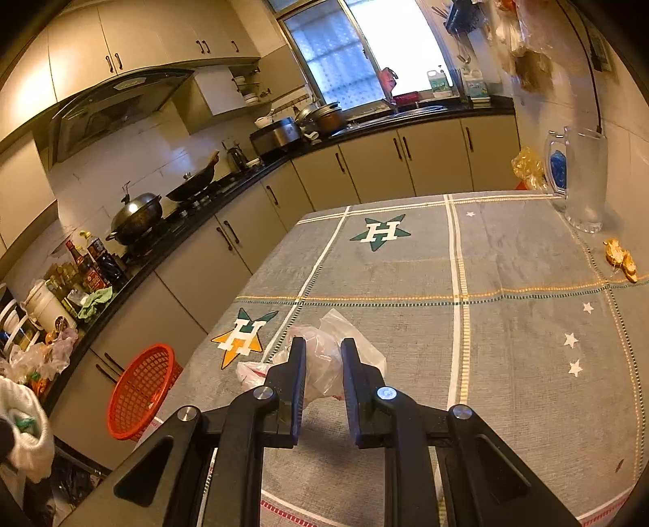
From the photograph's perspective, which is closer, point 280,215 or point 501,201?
point 501,201

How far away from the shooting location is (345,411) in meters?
0.198

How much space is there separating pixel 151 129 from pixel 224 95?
0.552 metres

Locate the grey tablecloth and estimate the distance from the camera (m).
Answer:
(506, 345), 0.175 m

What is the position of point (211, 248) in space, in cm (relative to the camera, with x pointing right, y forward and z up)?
(-48.5, 102.7, 14.1)

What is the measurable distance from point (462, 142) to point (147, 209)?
161.4cm

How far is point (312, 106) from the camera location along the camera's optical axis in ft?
5.170

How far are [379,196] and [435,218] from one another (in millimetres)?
1188

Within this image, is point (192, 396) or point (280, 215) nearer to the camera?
point (192, 396)

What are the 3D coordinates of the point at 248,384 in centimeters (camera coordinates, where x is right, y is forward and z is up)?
(-4.4, 13.7, -6.3)

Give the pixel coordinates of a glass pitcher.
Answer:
[584, 178]

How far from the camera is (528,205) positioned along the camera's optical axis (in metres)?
0.300

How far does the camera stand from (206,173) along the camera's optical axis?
113.7cm

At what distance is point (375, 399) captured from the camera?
0.074m

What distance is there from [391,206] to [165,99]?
156.9 cm

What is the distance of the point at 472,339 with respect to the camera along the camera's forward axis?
19.9cm

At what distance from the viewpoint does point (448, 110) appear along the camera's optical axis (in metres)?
0.970

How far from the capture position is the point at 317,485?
0.150 meters

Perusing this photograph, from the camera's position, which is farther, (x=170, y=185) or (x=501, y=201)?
(x=170, y=185)
